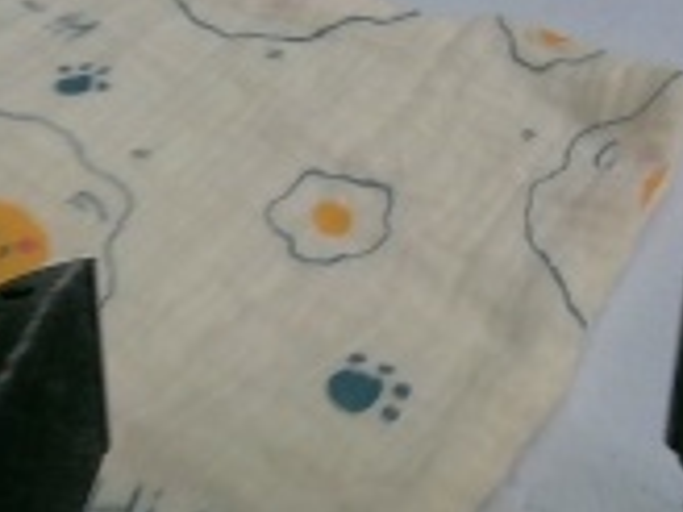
more remote of point 331,2 and point 243,293: Point 331,2.
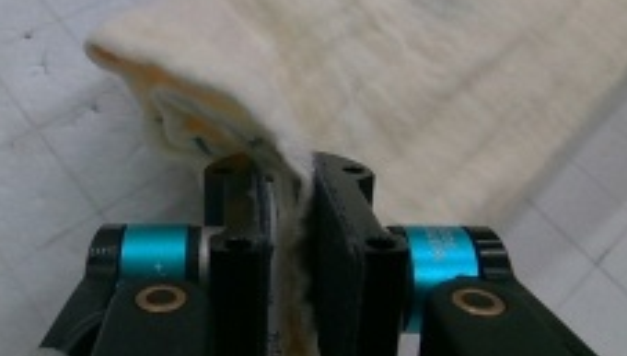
more remote of point 338,84 and point 332,351: Point 338,84.
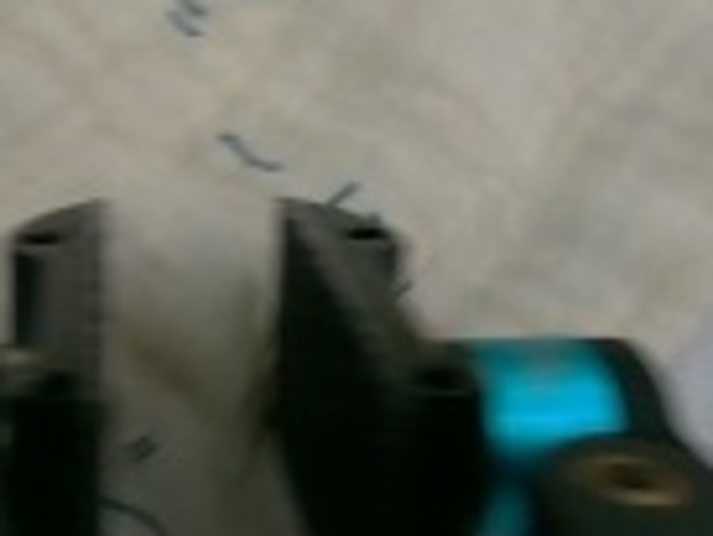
more remote of point 44,392 and point 564,262: Point 564,262.
